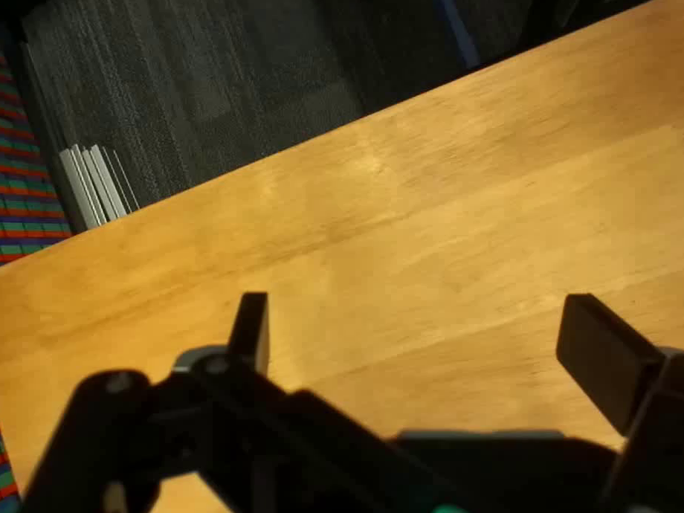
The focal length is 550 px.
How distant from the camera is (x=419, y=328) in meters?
0.330

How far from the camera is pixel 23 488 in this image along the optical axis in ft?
1.256

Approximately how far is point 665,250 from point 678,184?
3.6 cm

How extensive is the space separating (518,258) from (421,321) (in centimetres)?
6.7

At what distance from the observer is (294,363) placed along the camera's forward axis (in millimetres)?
345

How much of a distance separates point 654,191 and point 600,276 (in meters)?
0.054

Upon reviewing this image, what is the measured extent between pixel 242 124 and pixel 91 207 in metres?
0.356

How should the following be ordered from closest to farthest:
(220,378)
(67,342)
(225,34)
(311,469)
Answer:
(311,469) → (220,378) → (67,342) → (225,34)

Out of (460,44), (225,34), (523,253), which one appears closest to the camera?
(523,253)

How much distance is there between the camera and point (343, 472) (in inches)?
3.10

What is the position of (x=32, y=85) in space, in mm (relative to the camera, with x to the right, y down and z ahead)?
(-699, -386, 1201)

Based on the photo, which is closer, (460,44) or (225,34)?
(460,44)

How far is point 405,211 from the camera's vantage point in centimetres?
33.1

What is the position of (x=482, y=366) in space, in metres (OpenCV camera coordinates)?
(0.082, 0.064, 0.324)

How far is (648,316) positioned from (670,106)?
11.5 centimetres

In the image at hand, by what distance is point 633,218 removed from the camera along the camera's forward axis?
309mm

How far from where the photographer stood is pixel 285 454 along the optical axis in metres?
0.087

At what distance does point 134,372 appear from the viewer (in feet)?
0.363

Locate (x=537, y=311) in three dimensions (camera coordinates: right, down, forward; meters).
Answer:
(0.112, 0.031, 0.318)

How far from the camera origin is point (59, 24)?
3.956 ft

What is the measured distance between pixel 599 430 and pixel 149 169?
1.066 meters

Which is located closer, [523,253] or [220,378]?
[220,378]

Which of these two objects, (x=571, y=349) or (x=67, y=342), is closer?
(x=571, y=349)
